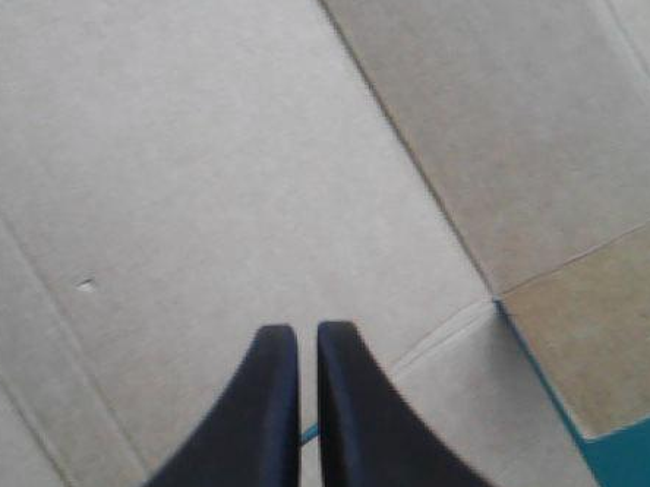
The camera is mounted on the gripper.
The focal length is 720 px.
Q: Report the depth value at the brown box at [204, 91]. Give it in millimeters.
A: Its depth is about 274 mm.
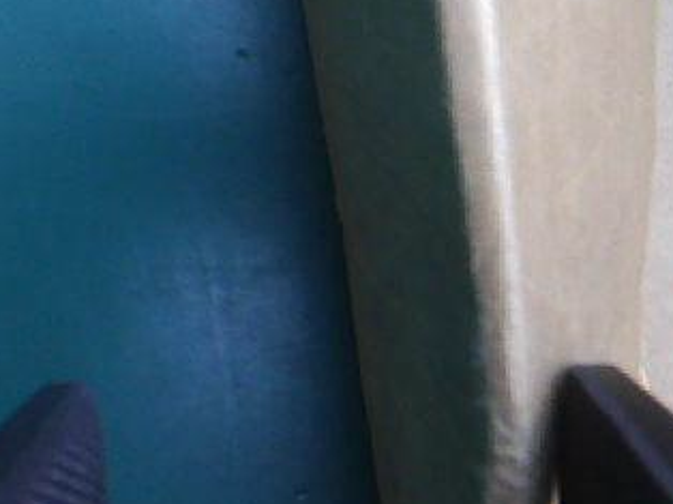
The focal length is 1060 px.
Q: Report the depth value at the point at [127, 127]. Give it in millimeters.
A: Its depth is about 195 mm.
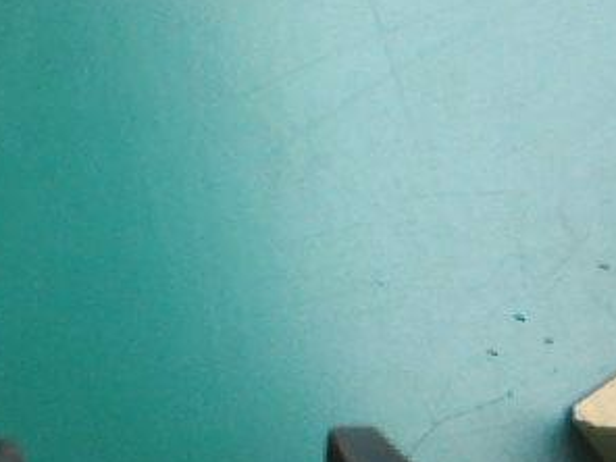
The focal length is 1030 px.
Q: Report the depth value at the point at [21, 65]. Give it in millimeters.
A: Its depth is about 343 mm.
